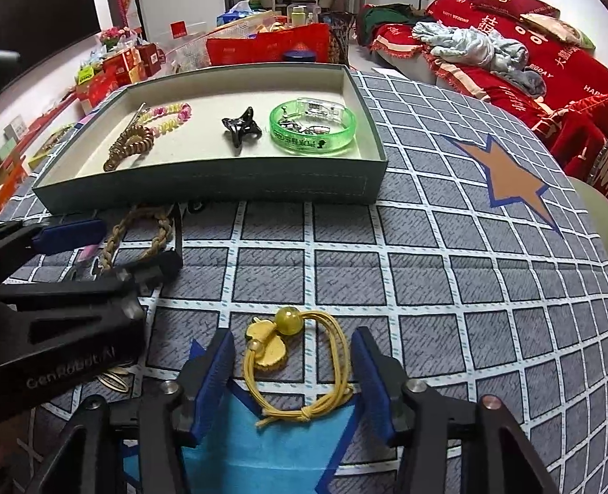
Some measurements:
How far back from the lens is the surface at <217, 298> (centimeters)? The depth is 13 cm.
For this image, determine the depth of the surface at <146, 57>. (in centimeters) Roughly 184 cm.
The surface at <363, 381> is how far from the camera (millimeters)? Depth: 91 mm.
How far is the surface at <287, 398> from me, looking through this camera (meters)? Approximately 0.11 m.
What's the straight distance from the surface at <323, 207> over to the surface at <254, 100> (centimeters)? About 18 cm apart.
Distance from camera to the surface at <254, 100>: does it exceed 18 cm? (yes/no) Yes.
